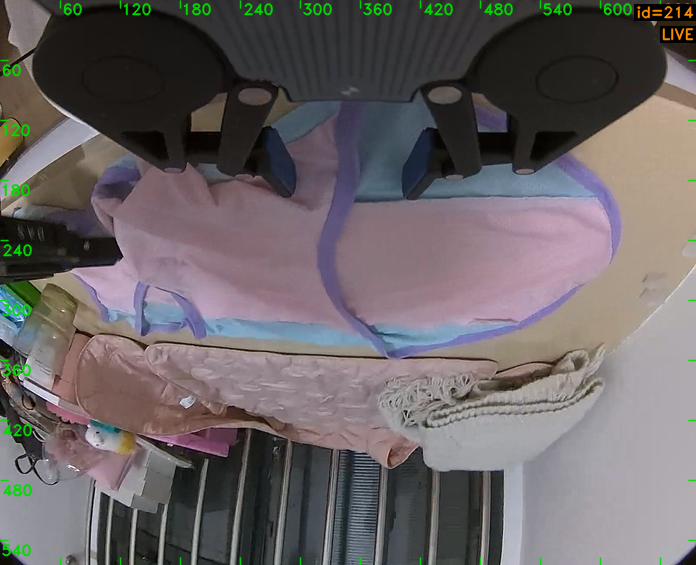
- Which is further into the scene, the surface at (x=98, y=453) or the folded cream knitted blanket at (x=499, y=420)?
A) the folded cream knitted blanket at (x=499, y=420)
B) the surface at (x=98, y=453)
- B
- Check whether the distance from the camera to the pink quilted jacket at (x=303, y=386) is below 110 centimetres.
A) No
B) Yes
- B
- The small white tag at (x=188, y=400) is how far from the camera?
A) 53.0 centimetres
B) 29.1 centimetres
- A
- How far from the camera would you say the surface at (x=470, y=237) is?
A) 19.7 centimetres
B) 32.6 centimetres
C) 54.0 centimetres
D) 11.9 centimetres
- A
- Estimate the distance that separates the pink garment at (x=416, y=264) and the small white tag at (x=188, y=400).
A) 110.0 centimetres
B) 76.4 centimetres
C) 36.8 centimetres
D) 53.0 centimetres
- D
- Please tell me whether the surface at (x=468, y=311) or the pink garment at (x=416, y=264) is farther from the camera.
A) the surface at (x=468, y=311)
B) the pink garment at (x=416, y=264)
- A
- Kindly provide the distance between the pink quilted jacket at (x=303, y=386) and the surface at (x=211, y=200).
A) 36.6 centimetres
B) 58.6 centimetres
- A
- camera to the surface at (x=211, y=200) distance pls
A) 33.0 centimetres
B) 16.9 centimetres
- B
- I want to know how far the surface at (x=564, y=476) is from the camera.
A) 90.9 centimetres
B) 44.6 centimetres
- B
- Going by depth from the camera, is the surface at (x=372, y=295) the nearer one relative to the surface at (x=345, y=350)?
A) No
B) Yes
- B
